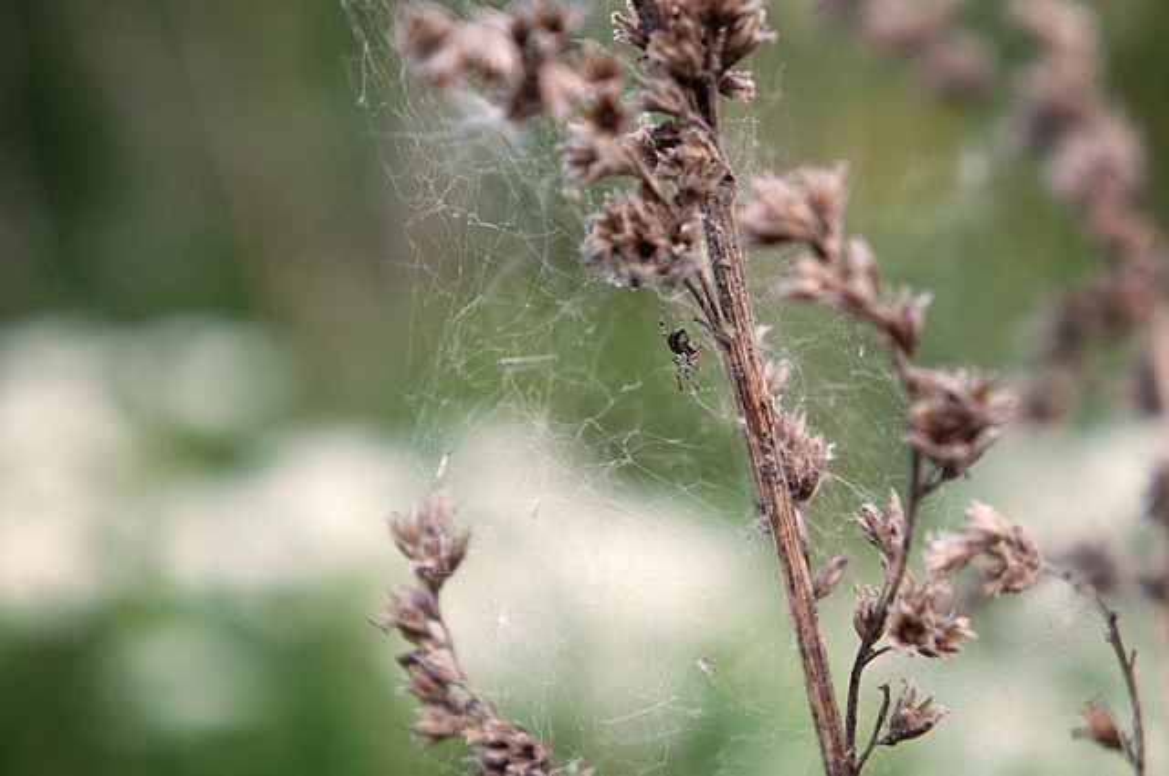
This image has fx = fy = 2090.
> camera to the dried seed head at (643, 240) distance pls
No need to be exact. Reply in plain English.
From the viewpoint of this photo, the dried seed head at (643, 240) is 18 cm away.
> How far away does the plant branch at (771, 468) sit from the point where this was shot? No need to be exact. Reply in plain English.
In this image, the depth of the plant branch at (771, 468) is roughly 19 cm.
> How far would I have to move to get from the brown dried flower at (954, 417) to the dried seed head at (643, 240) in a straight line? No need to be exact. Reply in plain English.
The distance of the brown dried flower at (954, 417) from the dried seed head at (643, 240) is about 3 cm.
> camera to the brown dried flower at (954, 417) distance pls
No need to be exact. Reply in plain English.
The distance from the camera to the brown dried flower at (954, 417) is 17 cm.
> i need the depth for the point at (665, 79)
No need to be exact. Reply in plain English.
The point at (665, 79) appears at a camera distance of 18 cm.
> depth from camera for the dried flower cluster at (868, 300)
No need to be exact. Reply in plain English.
In camera coordinates, the dried flower cluster at (868, 300) has a depth of 17 cm.
